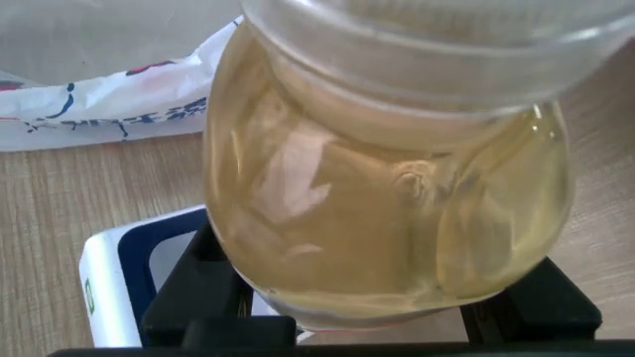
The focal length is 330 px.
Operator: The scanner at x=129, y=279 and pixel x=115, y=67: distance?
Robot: 19.3 cm
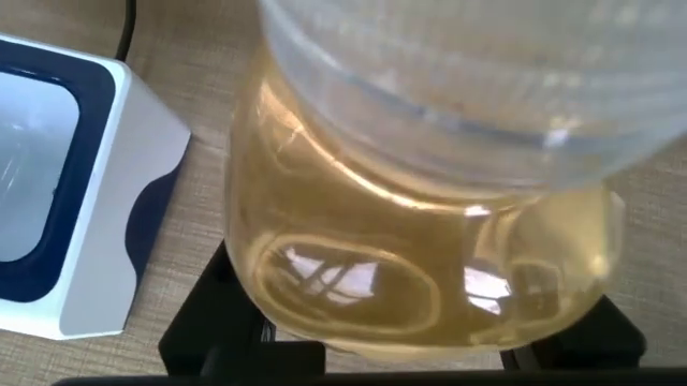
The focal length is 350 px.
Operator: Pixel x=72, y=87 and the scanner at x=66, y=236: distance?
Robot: 5.4 cm
